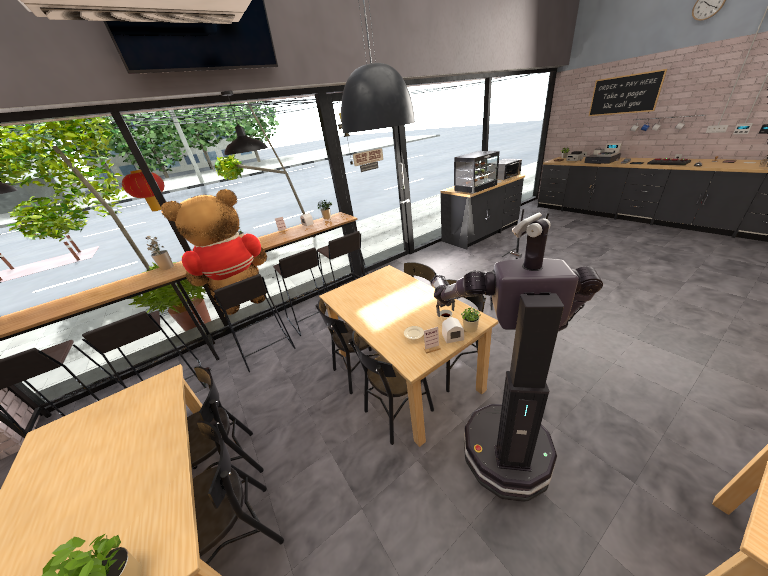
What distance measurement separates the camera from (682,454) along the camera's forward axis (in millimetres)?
1787

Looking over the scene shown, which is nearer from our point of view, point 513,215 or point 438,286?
point 438,286

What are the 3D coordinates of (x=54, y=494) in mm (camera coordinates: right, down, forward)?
(-1545, 968, 1329)

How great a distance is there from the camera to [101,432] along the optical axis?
5.237 ft

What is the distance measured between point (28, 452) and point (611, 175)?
281.72 inches

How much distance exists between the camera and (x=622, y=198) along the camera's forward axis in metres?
4.756

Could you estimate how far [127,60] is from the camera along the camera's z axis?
2.057m

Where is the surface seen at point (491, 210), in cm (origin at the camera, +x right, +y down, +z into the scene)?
(177.3, -127.8, 467.6)

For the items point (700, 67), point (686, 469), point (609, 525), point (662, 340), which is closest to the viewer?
point (609, 525)

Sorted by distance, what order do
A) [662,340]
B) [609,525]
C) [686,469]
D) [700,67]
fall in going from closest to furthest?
[609,525], [686,469], [662,340], [700,67]

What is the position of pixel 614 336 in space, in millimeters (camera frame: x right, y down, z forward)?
(2186, 460, 2689)

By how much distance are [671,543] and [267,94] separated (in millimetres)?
4444

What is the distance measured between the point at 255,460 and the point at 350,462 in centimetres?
72.6

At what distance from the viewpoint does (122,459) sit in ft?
4.717

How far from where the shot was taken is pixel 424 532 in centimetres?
162.0

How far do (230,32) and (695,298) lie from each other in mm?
5082

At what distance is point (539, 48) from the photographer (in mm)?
4549

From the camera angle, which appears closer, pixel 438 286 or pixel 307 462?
pixel 438 286

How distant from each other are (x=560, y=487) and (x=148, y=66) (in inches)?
159.95

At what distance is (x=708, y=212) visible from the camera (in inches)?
158.52

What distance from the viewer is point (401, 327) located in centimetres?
204.6

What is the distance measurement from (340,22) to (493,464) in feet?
13.169
